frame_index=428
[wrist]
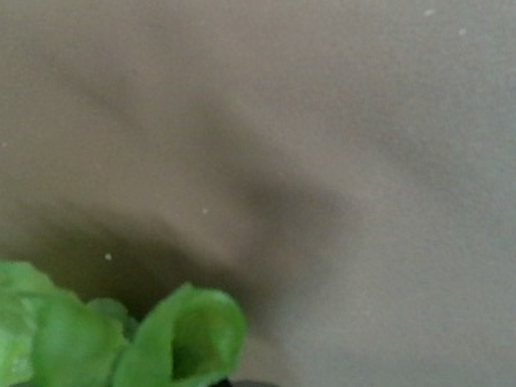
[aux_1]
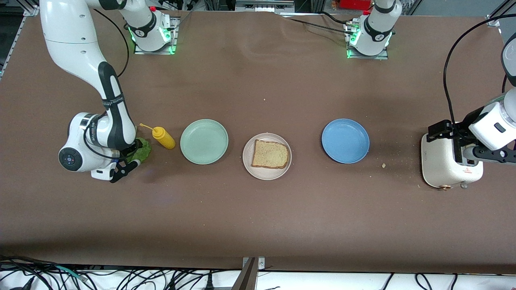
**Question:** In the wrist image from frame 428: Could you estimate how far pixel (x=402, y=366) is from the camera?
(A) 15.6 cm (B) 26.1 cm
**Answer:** A

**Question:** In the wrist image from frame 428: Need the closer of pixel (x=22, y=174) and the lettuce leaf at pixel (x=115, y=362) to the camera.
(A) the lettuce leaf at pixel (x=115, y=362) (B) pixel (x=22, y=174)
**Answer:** A

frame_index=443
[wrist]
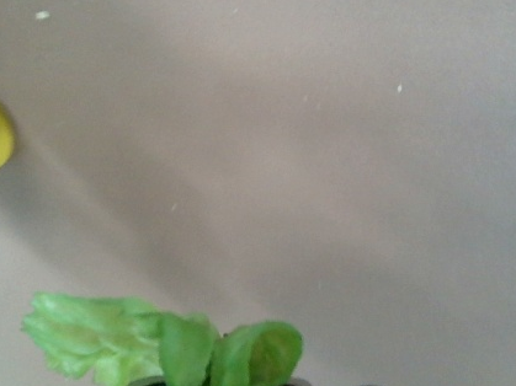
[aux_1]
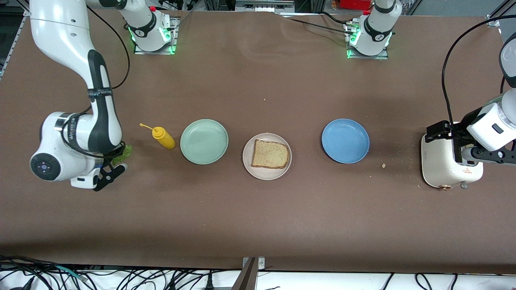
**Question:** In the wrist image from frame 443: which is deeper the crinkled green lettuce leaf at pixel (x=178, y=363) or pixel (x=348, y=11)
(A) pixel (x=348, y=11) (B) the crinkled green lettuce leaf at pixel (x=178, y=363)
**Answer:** A

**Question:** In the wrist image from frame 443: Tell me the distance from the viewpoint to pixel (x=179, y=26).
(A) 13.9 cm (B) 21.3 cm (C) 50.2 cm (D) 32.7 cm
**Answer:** B

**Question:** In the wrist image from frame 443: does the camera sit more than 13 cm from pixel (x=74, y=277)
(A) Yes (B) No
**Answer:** A

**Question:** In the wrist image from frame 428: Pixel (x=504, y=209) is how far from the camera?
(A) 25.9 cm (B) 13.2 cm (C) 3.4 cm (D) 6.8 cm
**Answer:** B

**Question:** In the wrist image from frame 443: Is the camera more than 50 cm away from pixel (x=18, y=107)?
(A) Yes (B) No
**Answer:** B

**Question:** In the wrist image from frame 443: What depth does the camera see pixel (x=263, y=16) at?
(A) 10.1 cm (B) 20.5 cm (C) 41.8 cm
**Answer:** B

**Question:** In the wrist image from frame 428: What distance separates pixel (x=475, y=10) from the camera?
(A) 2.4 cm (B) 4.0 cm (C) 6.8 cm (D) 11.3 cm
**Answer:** D

